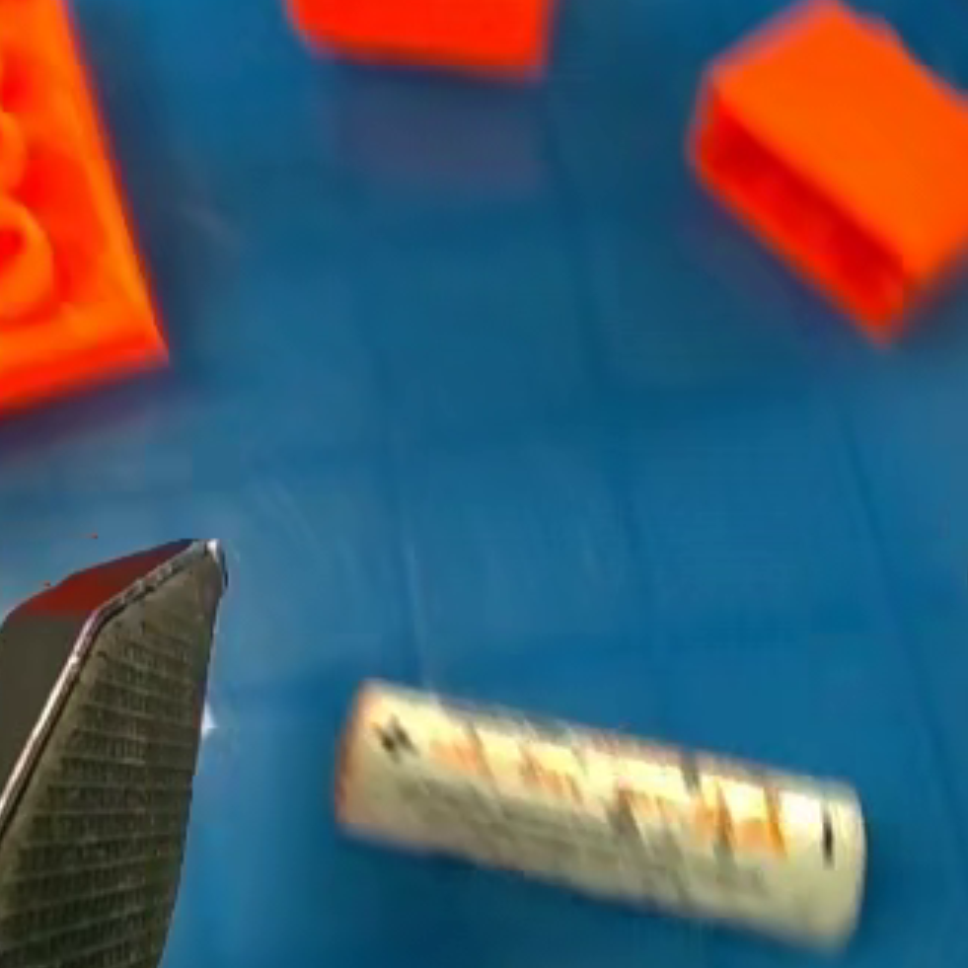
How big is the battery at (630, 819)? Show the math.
Actual span ≈ 5.3 cm
Opposite edges: (341, 751), (866, 876)
Span in the image = √((866 − 341)² + (876 − 751)²) = 540 px
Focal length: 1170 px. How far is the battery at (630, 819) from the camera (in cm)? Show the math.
Depth = focal length × actual span ÷ span in the image = 1170 × 5.3 ÷ 540 = 11.5 cm
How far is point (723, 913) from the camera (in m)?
0.11
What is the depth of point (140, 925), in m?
0.08
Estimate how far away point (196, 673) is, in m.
0.10
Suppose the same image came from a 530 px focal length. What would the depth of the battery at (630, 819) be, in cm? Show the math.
Depth = focal length × actual span ÷ span in the image = 530 × 5.3 ÷ 540 = 5.2 cm
